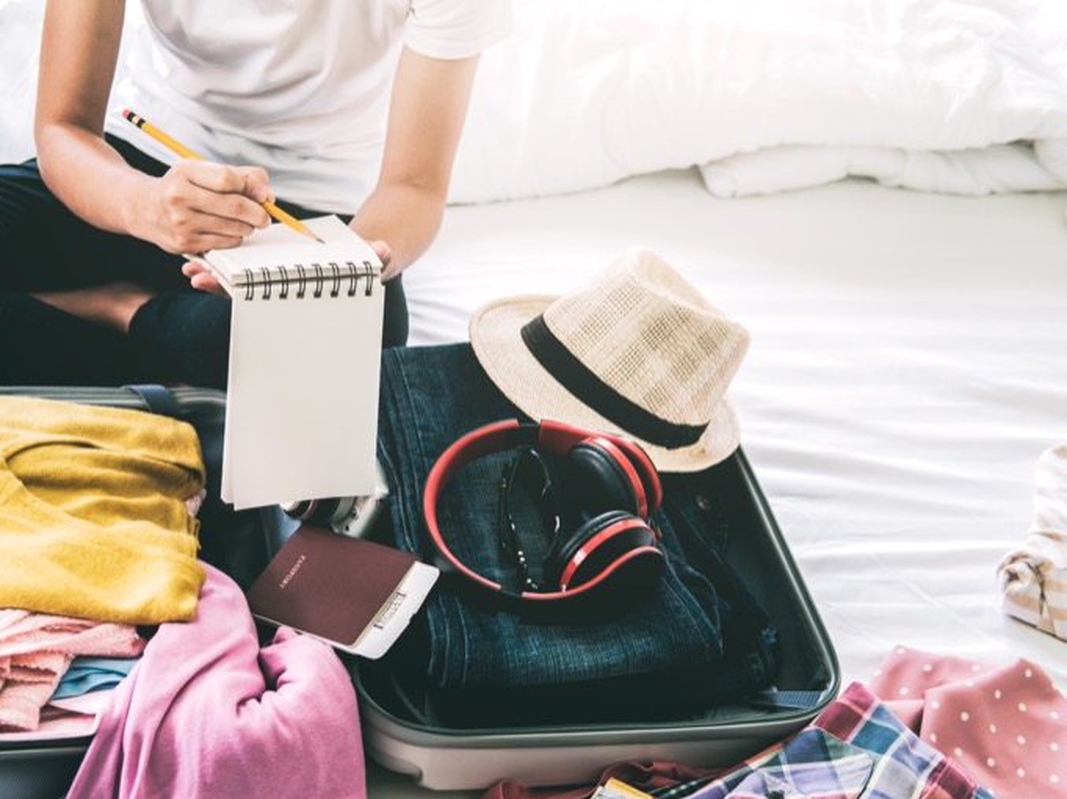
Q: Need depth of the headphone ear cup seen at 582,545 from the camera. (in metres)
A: 1.27
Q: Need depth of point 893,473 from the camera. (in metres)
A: 1.58
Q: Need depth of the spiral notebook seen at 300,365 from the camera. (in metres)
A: 1.28
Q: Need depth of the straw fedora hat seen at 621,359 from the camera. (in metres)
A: 1.44
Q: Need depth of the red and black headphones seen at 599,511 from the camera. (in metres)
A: 1.34
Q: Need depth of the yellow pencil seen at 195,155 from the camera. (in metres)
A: 1.35
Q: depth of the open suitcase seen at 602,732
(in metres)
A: 1.25
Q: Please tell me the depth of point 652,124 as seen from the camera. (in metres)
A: 1.88
